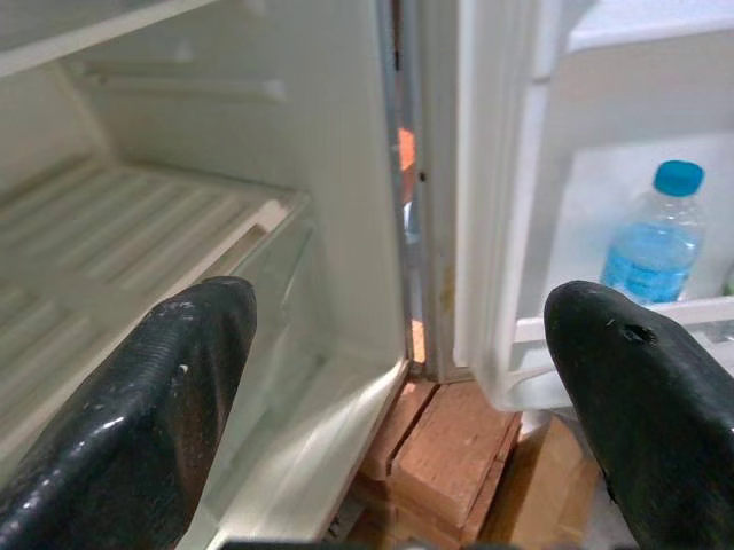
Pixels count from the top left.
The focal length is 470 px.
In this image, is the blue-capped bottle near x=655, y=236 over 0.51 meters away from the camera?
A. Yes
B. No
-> B.
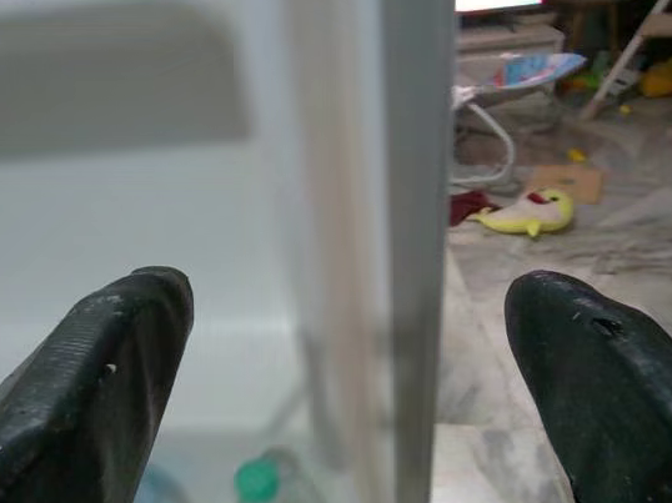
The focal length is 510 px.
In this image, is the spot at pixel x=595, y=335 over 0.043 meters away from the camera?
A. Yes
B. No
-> A.
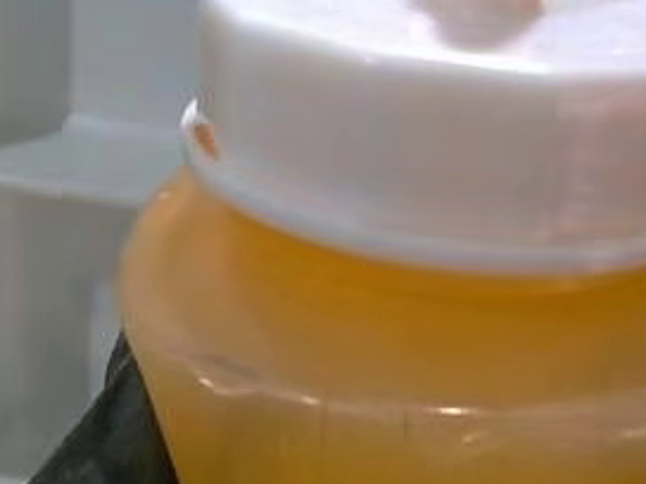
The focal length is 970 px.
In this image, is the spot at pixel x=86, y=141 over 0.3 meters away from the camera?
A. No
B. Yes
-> B.
